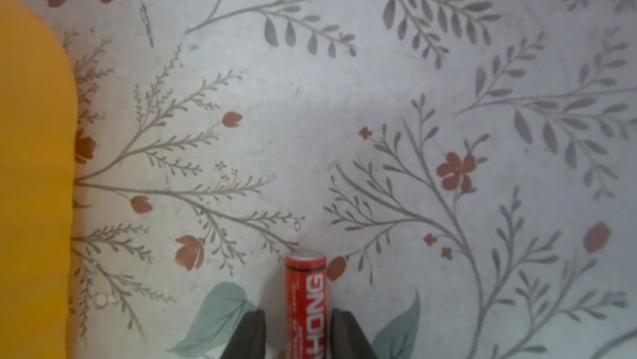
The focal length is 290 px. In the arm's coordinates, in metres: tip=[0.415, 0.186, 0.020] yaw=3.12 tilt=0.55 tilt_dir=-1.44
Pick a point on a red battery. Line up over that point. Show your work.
Red battery: pixel (305, 284)
Going straight down, the gripper lands at: (298, 330)
Gap right in the picture ≈ 0.003 m
Gap up in the picture ≈ 0.016 m
Picture right, in the arm's axes = (cos(yaw), sin(yaw)) = (cos(3.12), sin(3.12)) = (-1.000, 0.022)
Picture up, in the arm's axes = (-sin(yaw), cos(yaw)) = (-0.022, -1.000)
Move = gap right × picture right + gap up × picture up = 0.003 × (-1.000, 0.022) + 0.016 × (-0.022, -1.000) = (-0.003, -0.016) m
Target = tip + move = (0.415, 0.186) + (-0.003, -0.016) = (0.412, 0.170) m
Distance to move = √((-0.003)² + (-0.016)²) = 0.016 m
Lined up to begin with (within 0.02 m)? 0.016 < 0.02, so yes
